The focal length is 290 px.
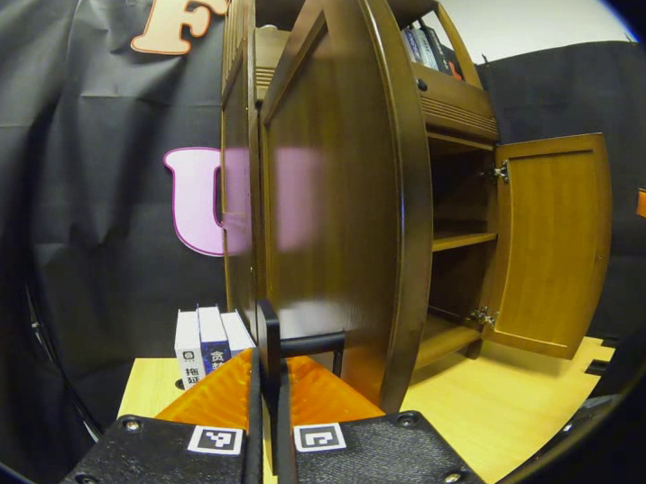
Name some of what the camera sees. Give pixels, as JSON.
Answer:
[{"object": "table", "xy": [500, 402]}]

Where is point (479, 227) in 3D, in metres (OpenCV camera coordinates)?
(0.385, -0.030, 0.630)

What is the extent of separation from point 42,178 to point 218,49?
0.587 metres

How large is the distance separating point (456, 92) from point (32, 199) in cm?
86.5

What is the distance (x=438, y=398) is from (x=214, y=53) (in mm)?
1092

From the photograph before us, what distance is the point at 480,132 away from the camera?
19.71 inches

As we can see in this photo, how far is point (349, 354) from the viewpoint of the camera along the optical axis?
0.129m

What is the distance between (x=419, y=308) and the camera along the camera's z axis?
0.105 metres

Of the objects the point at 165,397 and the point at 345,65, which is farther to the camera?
the point at 165,397

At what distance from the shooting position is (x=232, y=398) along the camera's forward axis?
0.286 ft

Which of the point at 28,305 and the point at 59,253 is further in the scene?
the point at 59,253

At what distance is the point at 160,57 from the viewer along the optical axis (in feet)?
1.605

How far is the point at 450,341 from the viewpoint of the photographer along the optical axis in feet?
2.054

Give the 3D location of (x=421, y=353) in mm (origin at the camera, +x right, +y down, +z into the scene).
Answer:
(233, 286, 585)

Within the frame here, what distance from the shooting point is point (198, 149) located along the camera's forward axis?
0.602 m

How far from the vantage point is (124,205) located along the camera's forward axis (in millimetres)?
517

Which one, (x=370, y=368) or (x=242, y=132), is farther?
(x=242, y=132)

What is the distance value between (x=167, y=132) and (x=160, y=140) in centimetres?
2.7
